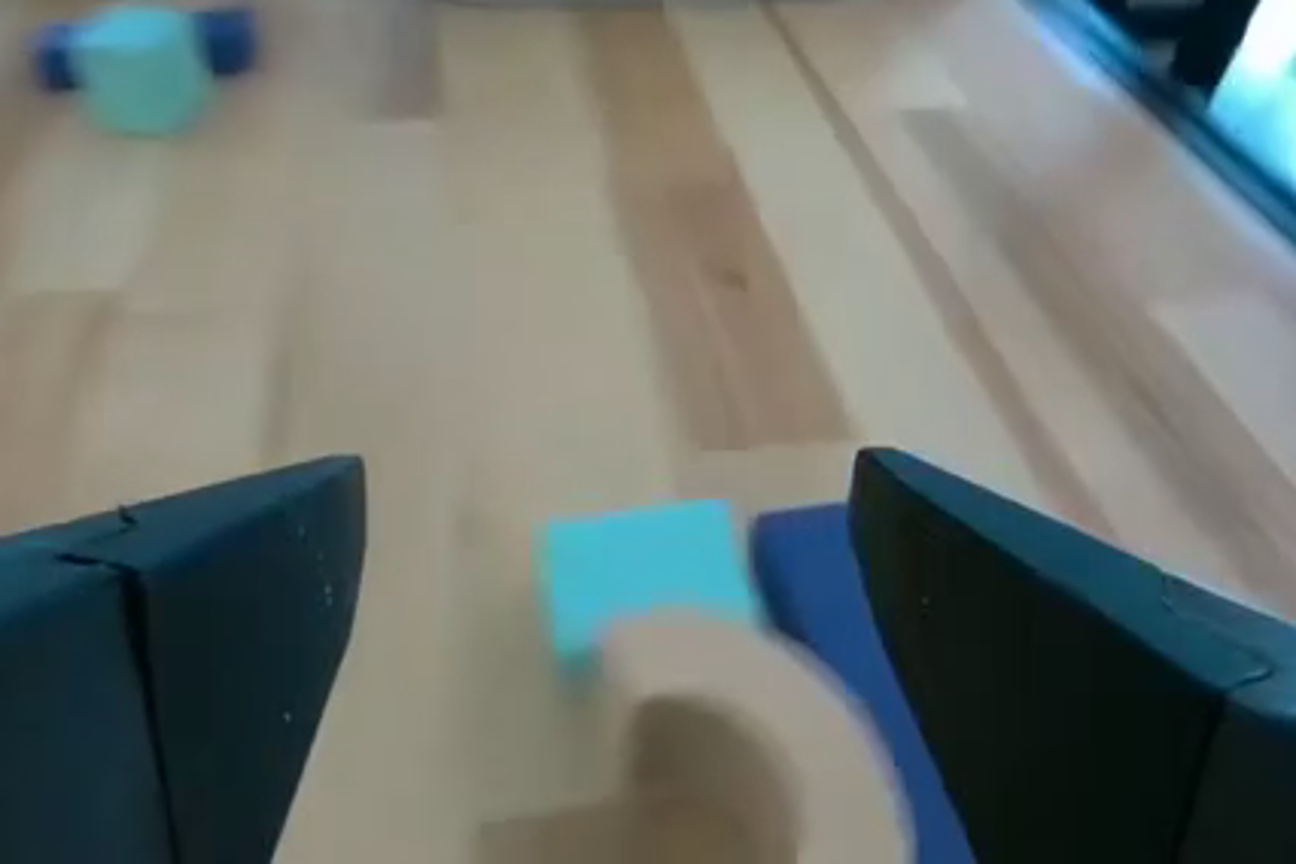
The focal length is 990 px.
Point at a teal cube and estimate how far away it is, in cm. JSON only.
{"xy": [637, 561], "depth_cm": 17.4}
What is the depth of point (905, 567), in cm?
9.3
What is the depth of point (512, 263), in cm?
26.9
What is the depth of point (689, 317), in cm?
25.1
